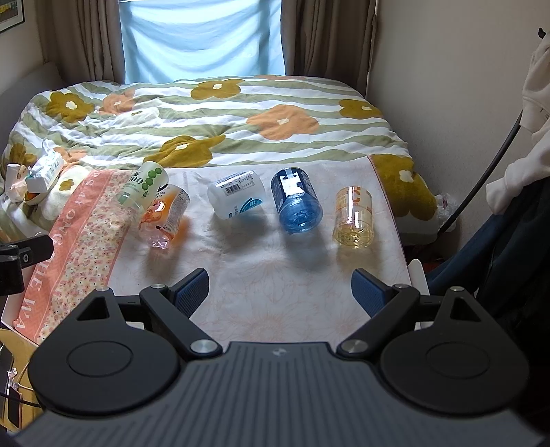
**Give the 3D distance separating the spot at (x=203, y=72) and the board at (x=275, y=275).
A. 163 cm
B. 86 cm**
A

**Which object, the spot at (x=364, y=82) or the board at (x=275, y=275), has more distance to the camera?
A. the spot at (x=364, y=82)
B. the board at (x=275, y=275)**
A

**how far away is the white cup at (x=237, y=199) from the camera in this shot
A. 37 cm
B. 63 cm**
A

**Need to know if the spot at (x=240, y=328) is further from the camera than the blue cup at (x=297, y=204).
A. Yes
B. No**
B

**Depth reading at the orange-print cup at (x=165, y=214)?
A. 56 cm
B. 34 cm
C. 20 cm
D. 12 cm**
B

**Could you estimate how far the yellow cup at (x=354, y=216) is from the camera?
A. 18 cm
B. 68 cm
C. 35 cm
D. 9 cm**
C

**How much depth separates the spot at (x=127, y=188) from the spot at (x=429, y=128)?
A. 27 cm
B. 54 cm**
B

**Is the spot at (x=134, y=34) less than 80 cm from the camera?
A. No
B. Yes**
A

